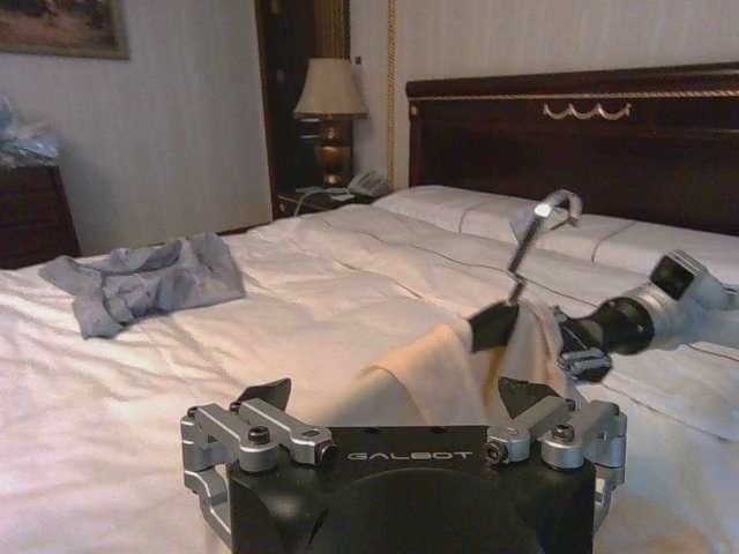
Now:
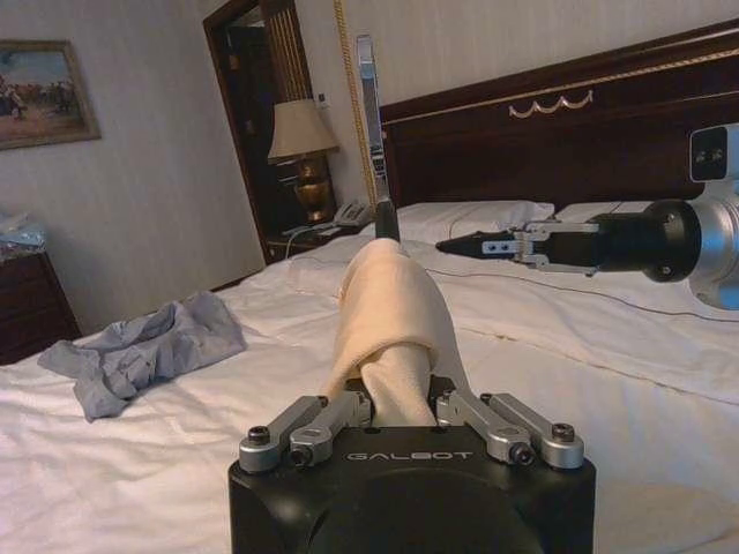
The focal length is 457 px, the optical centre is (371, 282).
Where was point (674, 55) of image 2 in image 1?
[720, 84]
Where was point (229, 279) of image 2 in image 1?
[235, 225]
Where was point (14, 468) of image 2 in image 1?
[8, 368]
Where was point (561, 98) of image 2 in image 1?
[598, 106]
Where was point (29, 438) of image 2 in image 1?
[24, 343]
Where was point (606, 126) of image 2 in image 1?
[636, 143]
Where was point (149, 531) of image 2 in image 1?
[131, 449]
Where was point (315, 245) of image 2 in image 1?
[326, 207]
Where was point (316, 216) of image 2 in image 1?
[332, 179]
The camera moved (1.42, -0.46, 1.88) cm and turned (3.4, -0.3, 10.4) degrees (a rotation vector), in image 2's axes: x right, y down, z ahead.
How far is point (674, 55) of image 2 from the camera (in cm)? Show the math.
Match in image 1: (720, 84)
Lens distortion: small
Corrected for the turn = (720, 84) rotated by (-3.4, 0.3, -10.4) degrees = (676, 57)
Disparity in x = 676 − 674 = 2 px, too small to triangulate
Depth by eye ≈ 145.7 cm
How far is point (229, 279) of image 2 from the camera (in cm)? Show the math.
Match in image 1: (235, 225)
Lens distortion: small
Corrected for the turn = (235, 225) rotated by (-3.4, 0.3, -10.4) degrees = (233, 277)
Disparity in x = 233 − 229 = 4 px, too small to triangulate
Depth by eye ≈ 387.0 cm
